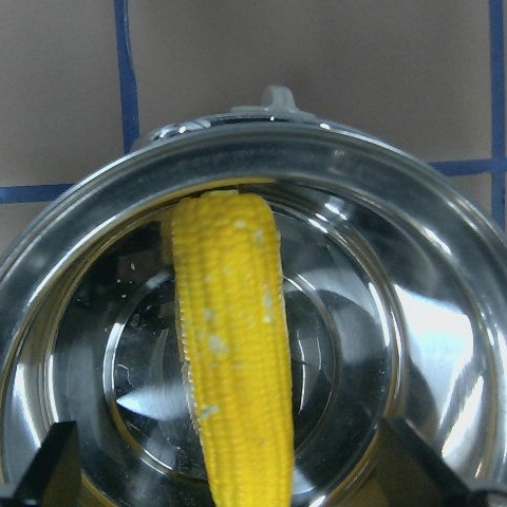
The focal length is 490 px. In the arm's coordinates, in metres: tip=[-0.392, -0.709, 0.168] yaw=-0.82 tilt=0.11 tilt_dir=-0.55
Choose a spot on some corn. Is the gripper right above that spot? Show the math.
Corn: at (233, 342)
Going straight down, the gripper lands at: (197, 368)
Offset right in the image ~ 0.016 m
Offset up in the image ~ 0.013 m
Image right, in the arm's axes = (cos(yaw), sin(yaw)) = (cos(-0.82), sin(-0.82)) = (0.682, -0.731)
Image up, in the arm's axes = (-sin(yaw), cos(yaw)) = (0.731, 0.682)
Move = offset right * image right + offset up * image up = 0.016 * (0.682, -0.731) + 0.013 * (0.731, 0.682) = (0.020, -0.003) m
Goal = tip + move = (-0.392, -0.709) + (0.020, -0.003) = (-0.372, -0.712) m
Length of the move = sqrt(0.020**2 + (-0.003)**2) = 0.02022 m
Lined up (within 0.02 m)? 0.02022 >= 0.02, so no
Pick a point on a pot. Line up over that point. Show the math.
Pot: at (443, 261)
Going straight down, the gripper lands at: (197, 368)
Offset right in the image ~ 0.108 m
Offset up in the image ~ 0.048 m
Image right, in the arm's axes = (cos(yaw), sin(yaw)) = (cos(-0.82), sin(-0.82)) = (0.682, -0.731)
Image up, in the arm's axes = (-sin(yaw), cos(yaw)) = (0.731, 0.682)
Move = offset right * image right + offset up * image up = 0.108 * (0.682, -0.731) + 0.048 * (0.731, 0.682) = (0.109, -0.046) m
Goal = tip + move = (-0.392, -0.709) + (0.109, -0.046) = (-0.283, -0.755) m
Length of the move = sqrt(0.109**2 + (-0.046)**2) = 0.118 m
Lined up already (within 0.02 m)? 0.118 >= 0.02, so no
